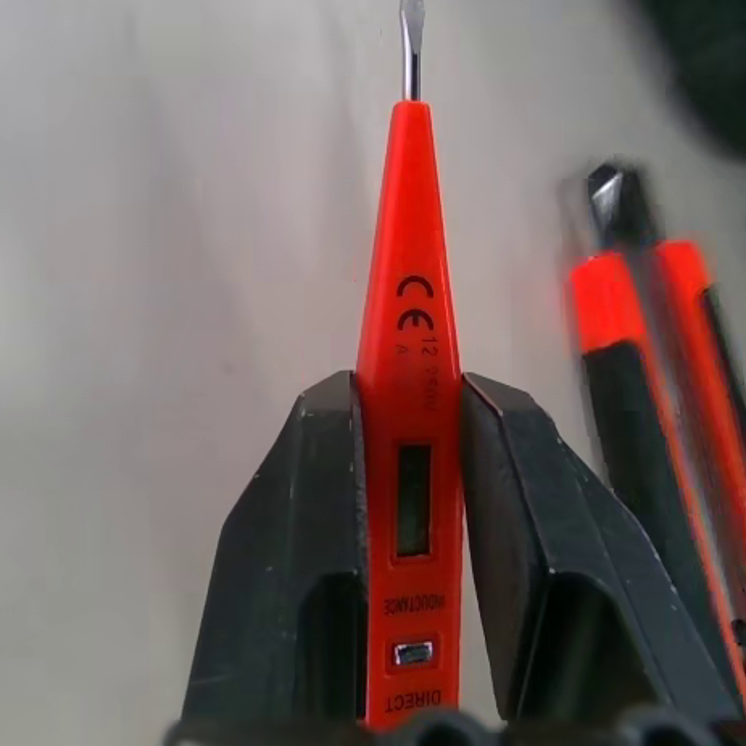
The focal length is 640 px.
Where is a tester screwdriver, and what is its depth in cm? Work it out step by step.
Position in the image: (408, 392)
Opposite edges: (358, 352), (458, 352)
Size in the image = 458 - 358 = 100 px
True size ~ 1.4 cm
Depth = focal length * true size / size in the image = 640 * 1.4 / 100 = 9.0 cm
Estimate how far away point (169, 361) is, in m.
0.117
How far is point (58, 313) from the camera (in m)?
0.114
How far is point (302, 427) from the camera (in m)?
0.078
